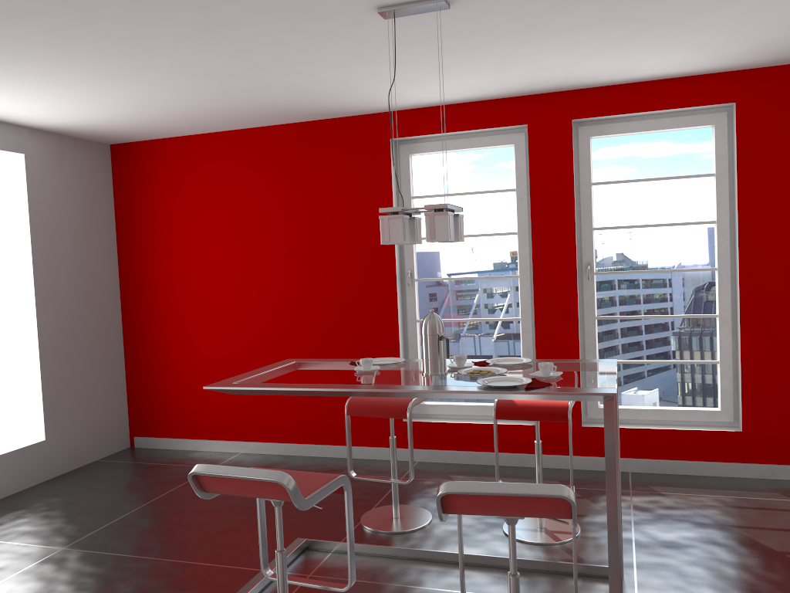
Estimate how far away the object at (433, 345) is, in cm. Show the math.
Edge pixels: (433, 308), (432, 375)
True span ≈ 29.1 cm
Span in the image = √((433 - 432)² + (375 - 308)²) = 67 px
Focal length ≈ 680 px
Depth = focal length · true span / span in the image = 680 · 29.1 / 67 = 295.3 cm
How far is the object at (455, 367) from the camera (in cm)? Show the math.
Edge pixels: (446, 366), (474, 364)
True span ≈ 12.6 cm
Span in the image = √((474 - 446)² + (366 - 364)²) = 28 px
Depth = focal length · true span / span in the image = 680 · 12.6 / 28 = 306.0 cm
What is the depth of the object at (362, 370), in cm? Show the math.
Edge pixels: (354, 369), (379, 368)
True span ≈ 11.8 cm
Span in the image = √((379 - 354)² + (369 - 368)²) = 25 px
Depth = focal length · true span / span in the image = 680 · 11.8 / 25 = 321.0 cm
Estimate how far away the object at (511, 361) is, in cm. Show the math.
Edge pixels: (486, 361), (531, 361)
True span ≈ 20.9 cm
Span in the image = 531 - 486 = 45 px
Depth = focal length · true span / span in the image = 680 · 20.9 / 45 = 315.8 cm
